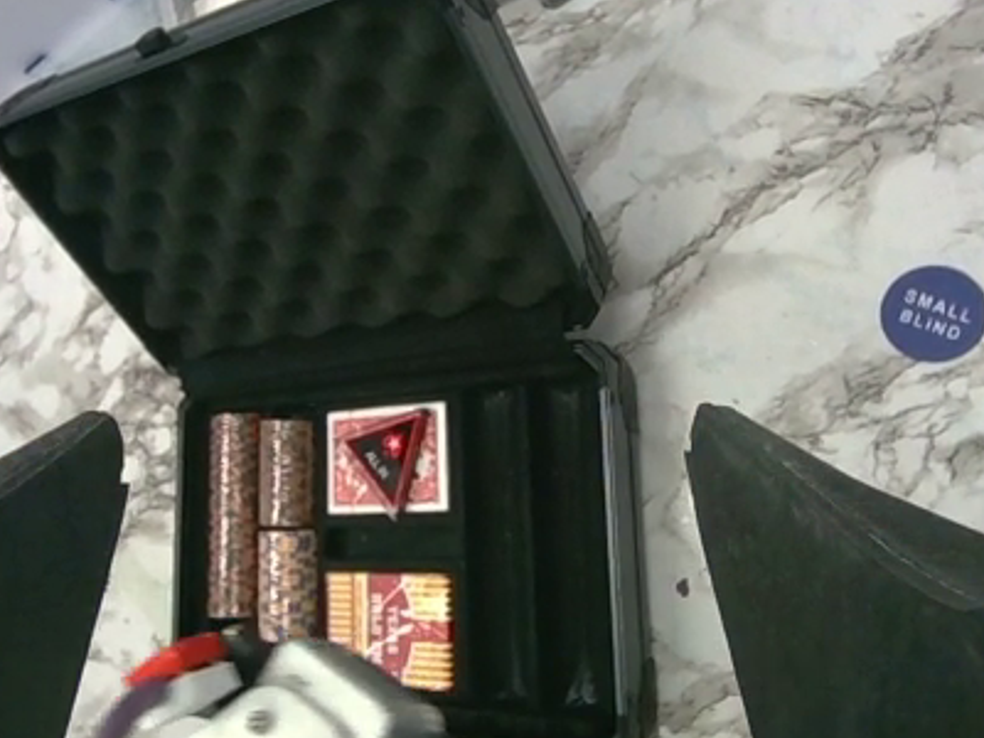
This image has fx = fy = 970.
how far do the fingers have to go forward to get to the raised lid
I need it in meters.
around 0.316 m

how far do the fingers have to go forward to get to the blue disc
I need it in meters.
around 0.221 m

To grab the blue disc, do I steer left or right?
right

